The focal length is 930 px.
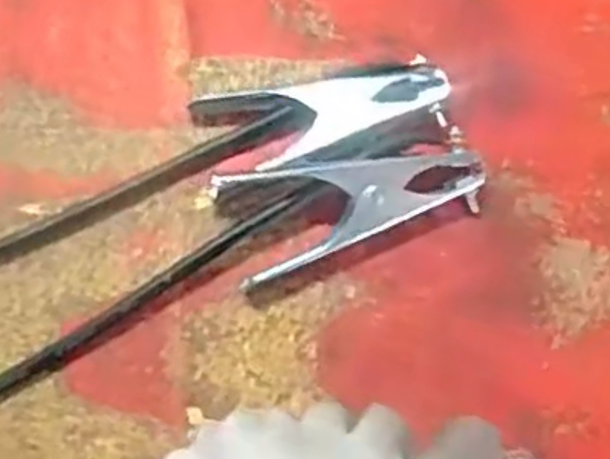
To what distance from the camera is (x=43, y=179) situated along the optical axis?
19.83 inches

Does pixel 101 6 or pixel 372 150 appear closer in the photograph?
pixel 372 150

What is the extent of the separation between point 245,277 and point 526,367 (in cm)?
14.8

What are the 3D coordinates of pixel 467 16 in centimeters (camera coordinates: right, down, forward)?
(9.2, -12.2, 53.3)

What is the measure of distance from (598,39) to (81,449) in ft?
1.166

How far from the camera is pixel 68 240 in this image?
1.601ft

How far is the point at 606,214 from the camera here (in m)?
0.494

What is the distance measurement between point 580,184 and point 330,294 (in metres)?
0.145

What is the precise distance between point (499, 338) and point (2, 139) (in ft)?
0.946

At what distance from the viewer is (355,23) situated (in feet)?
1.757

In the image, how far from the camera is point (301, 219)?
0.491 meters

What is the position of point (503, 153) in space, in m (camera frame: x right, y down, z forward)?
(0.107, -0.041, 0.508)

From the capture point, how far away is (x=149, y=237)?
49.0 centimetres

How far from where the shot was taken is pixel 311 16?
1.767ft

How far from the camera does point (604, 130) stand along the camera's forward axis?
1.669 ft

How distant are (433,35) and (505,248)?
13.0 centimetres

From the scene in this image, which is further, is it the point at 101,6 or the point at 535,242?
the point at 101,6

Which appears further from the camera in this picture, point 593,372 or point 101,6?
point 101,6

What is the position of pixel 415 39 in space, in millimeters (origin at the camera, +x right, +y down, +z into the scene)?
(62, -108, 529)

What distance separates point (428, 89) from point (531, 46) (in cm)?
7.2

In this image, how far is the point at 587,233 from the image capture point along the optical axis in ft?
1.609
